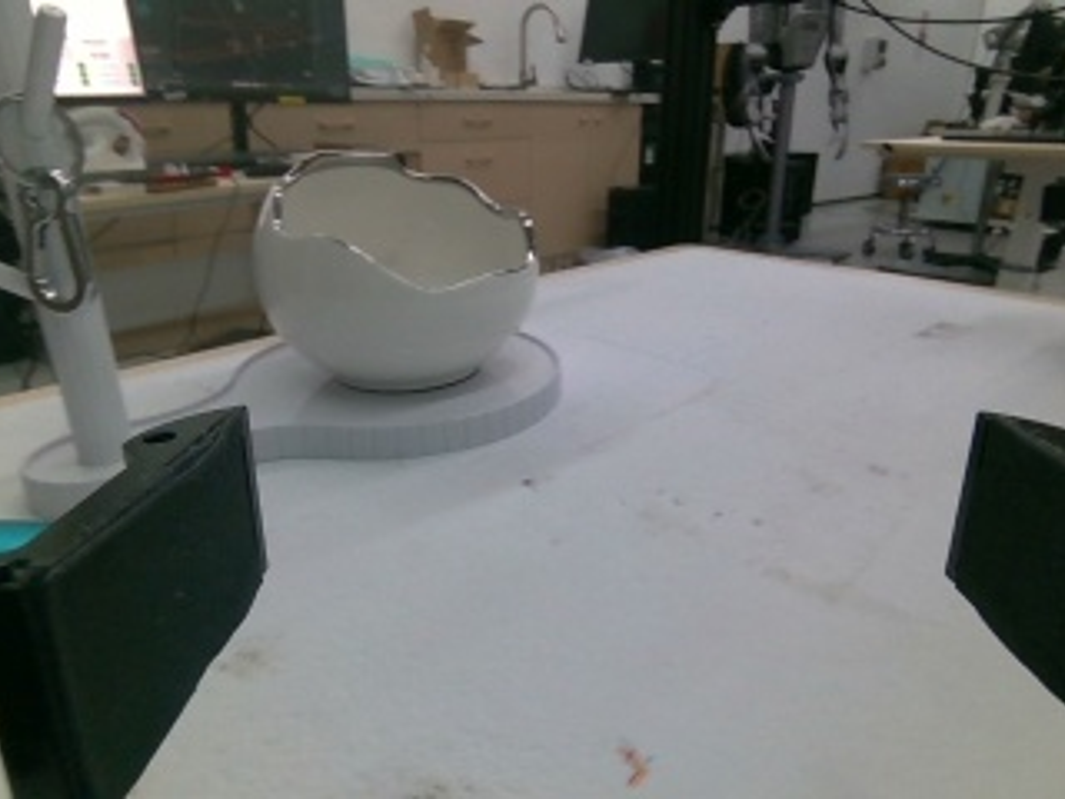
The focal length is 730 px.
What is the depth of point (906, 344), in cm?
46.0
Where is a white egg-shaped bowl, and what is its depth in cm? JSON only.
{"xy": [387, 317], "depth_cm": 30.3}
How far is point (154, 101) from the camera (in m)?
1.57
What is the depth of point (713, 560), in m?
0.24
